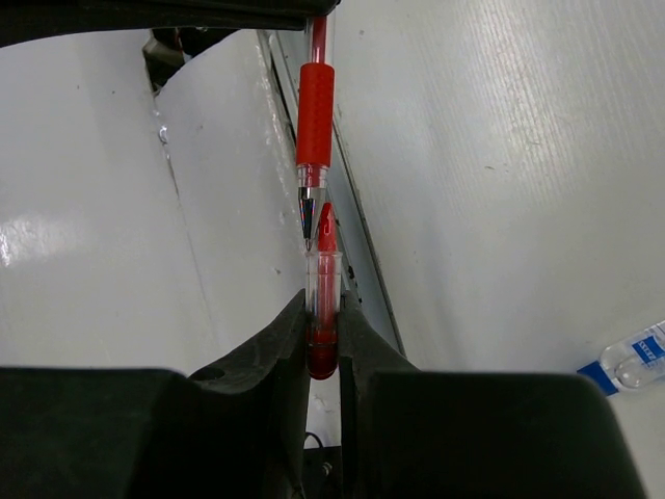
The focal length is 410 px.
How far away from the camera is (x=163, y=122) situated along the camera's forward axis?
446mm

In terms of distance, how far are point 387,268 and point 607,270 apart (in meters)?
0.162

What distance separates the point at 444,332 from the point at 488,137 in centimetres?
15.7

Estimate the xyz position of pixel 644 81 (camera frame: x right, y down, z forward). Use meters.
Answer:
(0.202, -0.110, 0.269)

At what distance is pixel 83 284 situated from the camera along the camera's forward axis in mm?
523

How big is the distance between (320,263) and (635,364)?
0.827ft

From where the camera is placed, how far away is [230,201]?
0.411m

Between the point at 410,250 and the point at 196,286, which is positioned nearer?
the point at 410,250

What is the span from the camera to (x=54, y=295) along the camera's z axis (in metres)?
0.550

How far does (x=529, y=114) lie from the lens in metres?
0.298

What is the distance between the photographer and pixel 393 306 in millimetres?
351

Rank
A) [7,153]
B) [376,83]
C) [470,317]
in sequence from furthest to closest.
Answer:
[7,153] → [376,83] → [470,317]

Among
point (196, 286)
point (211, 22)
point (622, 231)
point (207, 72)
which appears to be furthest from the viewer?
point (196, 286)

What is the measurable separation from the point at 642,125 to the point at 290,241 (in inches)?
11.20

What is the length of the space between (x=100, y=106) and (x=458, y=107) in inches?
16.71

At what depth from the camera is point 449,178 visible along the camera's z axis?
325 millimetres

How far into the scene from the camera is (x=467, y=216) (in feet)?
1.053

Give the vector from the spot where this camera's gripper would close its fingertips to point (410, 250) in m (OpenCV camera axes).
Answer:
(0.064, -0.016, 0.192)

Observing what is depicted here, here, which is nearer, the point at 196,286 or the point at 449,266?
the point at 449,266

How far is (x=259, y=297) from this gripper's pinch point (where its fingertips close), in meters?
0.266

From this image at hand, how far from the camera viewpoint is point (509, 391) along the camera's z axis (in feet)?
0.108

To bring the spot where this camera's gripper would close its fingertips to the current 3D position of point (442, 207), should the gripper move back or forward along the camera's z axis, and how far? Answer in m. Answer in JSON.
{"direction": "forward", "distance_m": 0.179}

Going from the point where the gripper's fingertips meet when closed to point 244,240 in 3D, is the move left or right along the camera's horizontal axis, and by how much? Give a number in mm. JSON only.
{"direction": "left", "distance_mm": 90}

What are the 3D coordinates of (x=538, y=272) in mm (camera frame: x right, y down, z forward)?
(146, 20, 301)

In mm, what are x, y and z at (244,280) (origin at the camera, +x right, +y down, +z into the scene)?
(-97, 34, 409)

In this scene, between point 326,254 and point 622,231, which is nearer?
point 326,254

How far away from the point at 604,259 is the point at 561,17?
174 millimetres
